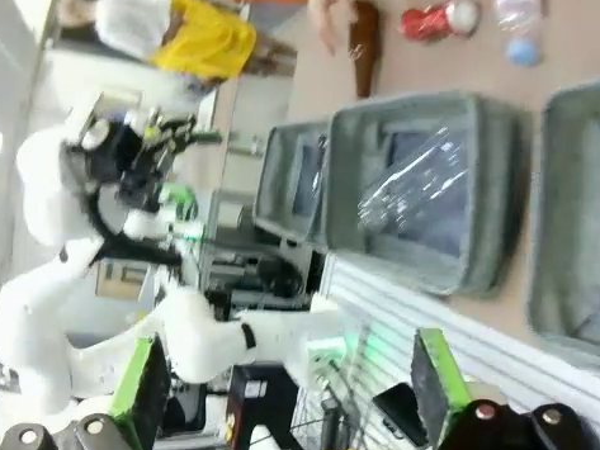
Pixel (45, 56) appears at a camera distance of 4763 millimeters.
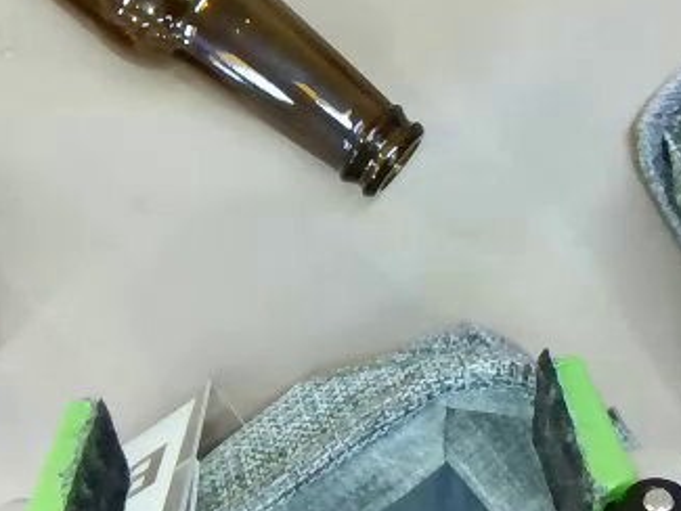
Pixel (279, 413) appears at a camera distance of 206 millimeters.
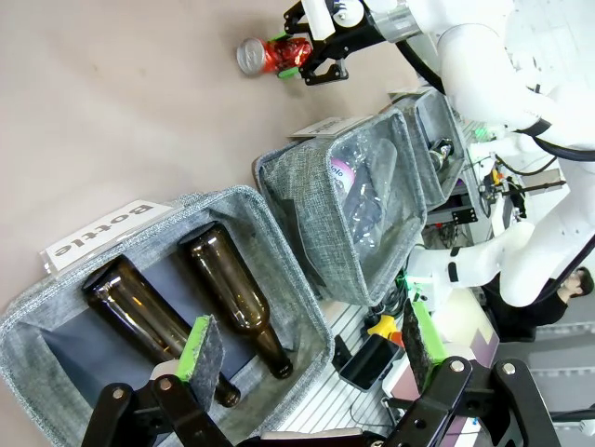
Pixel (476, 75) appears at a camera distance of 316 millimeters.
